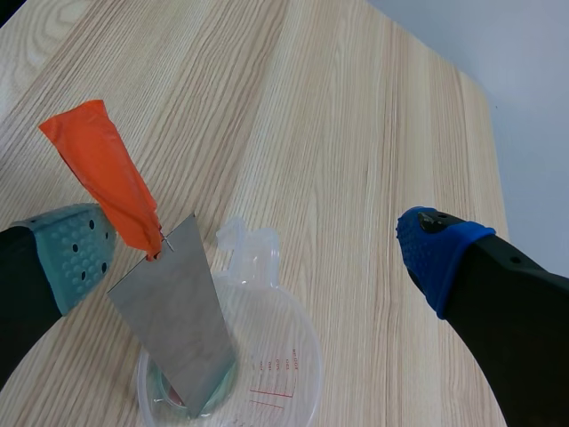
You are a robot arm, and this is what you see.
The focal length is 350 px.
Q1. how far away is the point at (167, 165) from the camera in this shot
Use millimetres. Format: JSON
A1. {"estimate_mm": 281}

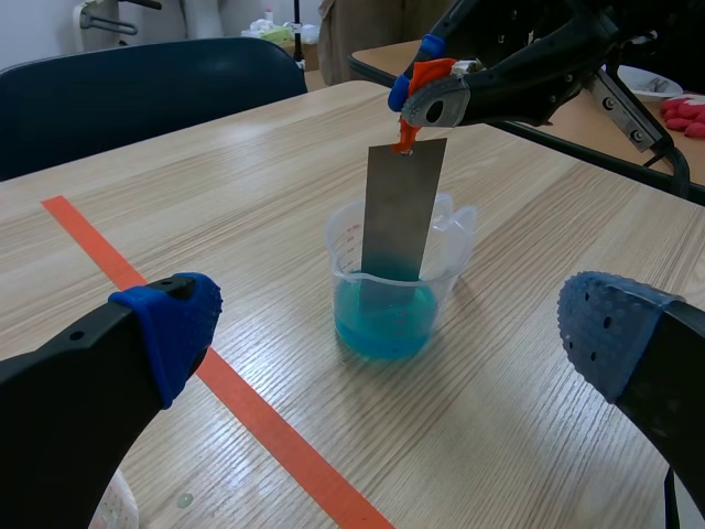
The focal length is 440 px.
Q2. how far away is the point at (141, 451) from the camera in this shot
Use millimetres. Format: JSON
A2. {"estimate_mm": 247}

